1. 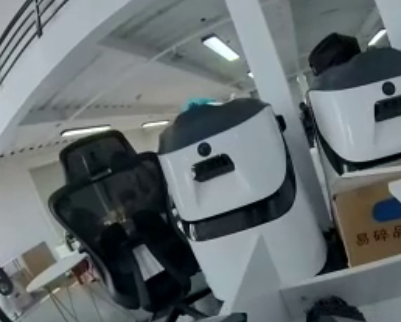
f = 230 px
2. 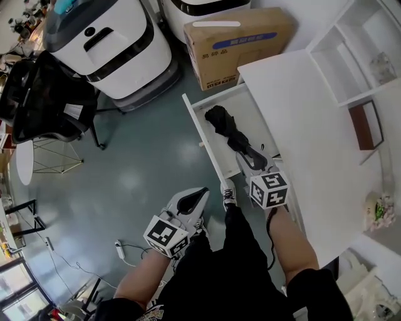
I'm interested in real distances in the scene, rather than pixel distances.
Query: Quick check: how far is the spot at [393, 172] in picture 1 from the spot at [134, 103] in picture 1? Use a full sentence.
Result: In the real scene, the spot at [393, 172] in picture 1 and the spot at [134, 103] in picture 1 are separated by 516.8 centimetres, point to point.
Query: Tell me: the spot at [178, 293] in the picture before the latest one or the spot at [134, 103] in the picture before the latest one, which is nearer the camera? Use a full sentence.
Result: Depth-wise, of the spot at [178, 293] in the picture before the latest one and the spot at [134, 103] in the picture before the latest one, the nearer is the spot at [178, 293] in the picture before the latest one.
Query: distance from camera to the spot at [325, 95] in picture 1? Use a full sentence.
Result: Seen from the camera, the spot at [325, 95] in picture 1 lies at a depth of 83.6 centimetres.
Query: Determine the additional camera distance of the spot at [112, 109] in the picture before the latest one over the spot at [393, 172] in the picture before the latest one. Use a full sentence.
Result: From the camera, the spot at [112, 109] in the picture before the latest one is more distant than the spot at [393, 172] in the picture before the latest one by 442.6 centimetres.
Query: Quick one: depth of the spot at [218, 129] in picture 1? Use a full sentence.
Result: Looking through the camera, the spot at [218, 129] in picture 1 is about 88.2 centimetres away.
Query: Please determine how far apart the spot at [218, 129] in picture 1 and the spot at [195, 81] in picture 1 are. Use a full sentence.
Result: The 3D distance between the spot at [218, 129] in picture 1 and the spot at [195, 81] in picture 1 comes to 434.2 centimetres.
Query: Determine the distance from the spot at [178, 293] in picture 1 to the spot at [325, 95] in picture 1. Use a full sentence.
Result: The estimated distance from the spot at [325, 95] in picture 1 to the spot at [178, 293] in picture 1 is 113.9 centimetres.
